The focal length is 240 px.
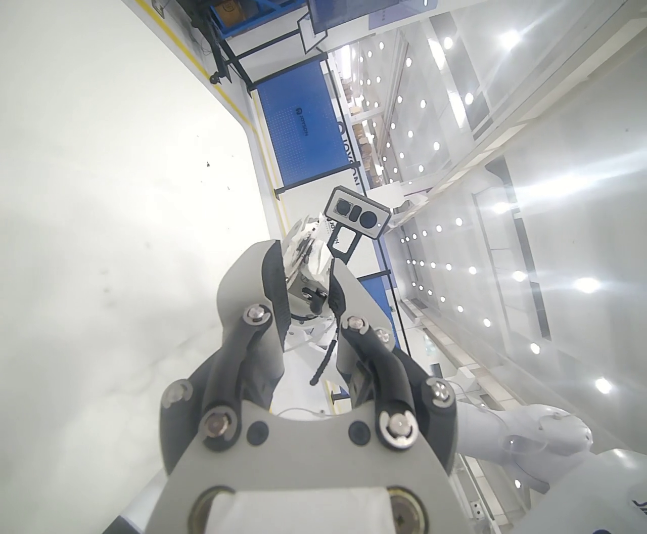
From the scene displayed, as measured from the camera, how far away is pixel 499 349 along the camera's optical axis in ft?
16.949

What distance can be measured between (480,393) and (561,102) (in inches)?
219.97

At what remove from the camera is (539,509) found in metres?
0.261

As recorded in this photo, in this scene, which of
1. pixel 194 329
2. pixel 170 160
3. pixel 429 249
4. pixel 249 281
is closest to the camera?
pixel 249 281

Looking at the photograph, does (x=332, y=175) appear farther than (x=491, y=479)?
No

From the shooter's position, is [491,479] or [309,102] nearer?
[309,102]

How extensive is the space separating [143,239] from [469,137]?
5571mm

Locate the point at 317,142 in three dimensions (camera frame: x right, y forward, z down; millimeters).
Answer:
(49, 2914, -1506)

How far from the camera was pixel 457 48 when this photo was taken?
12.479 feet

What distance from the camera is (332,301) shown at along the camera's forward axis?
0.390ft

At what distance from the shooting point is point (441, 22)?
3683 mm

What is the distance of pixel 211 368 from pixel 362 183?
3056 mm

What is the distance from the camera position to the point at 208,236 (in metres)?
0.400

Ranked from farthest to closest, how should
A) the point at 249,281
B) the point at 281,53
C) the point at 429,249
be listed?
the point at 429,249, the point at 281,53, the point at 249,281

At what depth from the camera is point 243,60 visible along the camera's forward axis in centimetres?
262.8

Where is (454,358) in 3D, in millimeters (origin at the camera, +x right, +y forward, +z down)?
(3430, 5761, 2225)

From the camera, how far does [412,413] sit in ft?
0.204

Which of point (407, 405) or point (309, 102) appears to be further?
point (309, 102)

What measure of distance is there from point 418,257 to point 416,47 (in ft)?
15.885

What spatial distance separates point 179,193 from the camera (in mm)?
353

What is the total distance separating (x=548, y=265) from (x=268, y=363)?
5367 mm

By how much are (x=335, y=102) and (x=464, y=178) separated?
371.1 centimetres

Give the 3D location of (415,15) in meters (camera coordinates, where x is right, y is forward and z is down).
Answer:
(1.090, 2.385, -2.692)
